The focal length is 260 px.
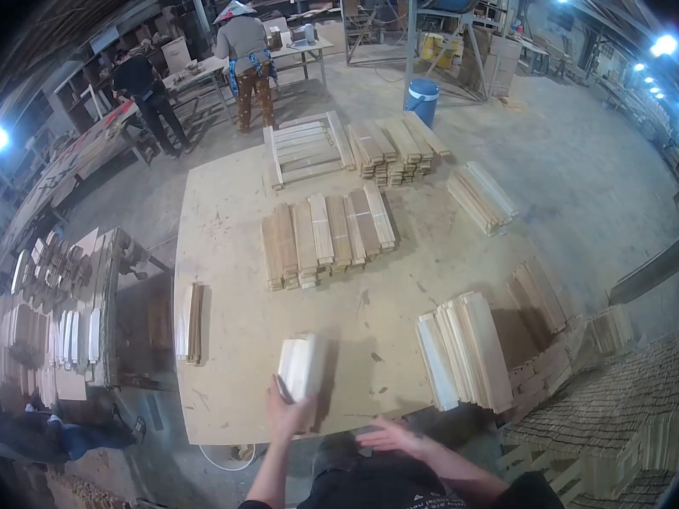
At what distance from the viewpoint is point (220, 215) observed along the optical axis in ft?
2.84

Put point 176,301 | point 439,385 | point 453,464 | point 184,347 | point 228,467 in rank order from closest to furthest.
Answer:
point 453,464, point 439,385, point 184,347, point 176,301, point 228,467

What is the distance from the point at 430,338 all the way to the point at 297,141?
0.89m

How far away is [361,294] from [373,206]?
0.862ft

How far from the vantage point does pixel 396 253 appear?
0.75 meters

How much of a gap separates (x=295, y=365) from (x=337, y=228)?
15.08 inches

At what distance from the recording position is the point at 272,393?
50.7cm

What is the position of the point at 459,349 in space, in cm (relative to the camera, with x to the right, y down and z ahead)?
(25.6, 19.9, 48.8)

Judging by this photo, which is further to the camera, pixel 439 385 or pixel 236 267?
pixel 236 267

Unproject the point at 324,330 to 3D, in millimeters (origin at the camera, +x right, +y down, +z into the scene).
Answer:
(-40, 199, 665)

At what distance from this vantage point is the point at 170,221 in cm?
214.8

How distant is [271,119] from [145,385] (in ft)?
8.24

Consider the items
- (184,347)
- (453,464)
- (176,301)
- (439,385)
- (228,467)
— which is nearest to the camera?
(453,464)

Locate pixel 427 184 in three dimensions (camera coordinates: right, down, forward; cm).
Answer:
(30.8, -25.0, 86.3)

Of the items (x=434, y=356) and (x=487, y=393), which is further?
(x=434, y=356)

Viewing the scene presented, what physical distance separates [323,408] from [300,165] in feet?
2.66

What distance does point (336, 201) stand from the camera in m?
0.78

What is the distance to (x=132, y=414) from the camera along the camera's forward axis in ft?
3.69

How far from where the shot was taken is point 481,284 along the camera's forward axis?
695mm

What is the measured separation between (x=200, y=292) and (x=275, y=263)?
0.27 metres

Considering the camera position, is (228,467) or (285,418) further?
(228,467)

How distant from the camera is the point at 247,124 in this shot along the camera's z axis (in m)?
2.35

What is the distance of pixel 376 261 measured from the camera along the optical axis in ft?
2.45
